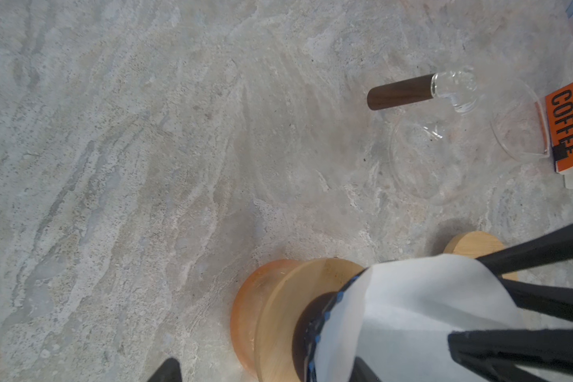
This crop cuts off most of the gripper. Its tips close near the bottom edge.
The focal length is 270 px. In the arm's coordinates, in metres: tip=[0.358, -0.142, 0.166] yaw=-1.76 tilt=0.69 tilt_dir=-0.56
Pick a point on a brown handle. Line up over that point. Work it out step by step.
Brown handle: pixel (411, 90)
Going straight down, the gripper lands at: (213, 309)
Gap right in the picture ~ 0.174 m
Gap up in the picture ~ 0.188 m
Picture right, in the arm's axes = (cos(yaw), sin(yaw)) = (cos(-1.76), sin(-1.76)) = (-0.188, -0.982)
Picture up, in the arm's axes = (-sin(yaw), cos(yaw)) = (0.982, -0.188)
Move = gap right * picture right + gap up * picture up = 0.174 * (-0.188, -0.982) + 0.188 * (0.982, -0.188) = (0.152, -0.206) m
Target = tip + move = (0.358, -0.142) + (0.152, -0.206) = (0.510, -0.348) m
Length of the move = sqrt(0.152**2 + (-0.206)**2) = 0.256 m
Lined up before moving (within 0.02 m)? 0.256 >= 0.02, so no
